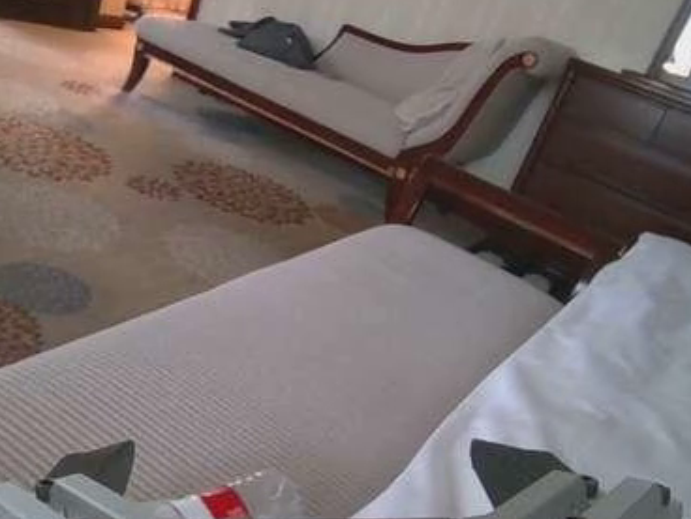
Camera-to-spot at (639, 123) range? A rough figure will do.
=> 3.0 m
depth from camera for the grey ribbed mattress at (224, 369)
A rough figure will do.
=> 0.9 m
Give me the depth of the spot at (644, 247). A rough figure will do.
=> 1.5 m
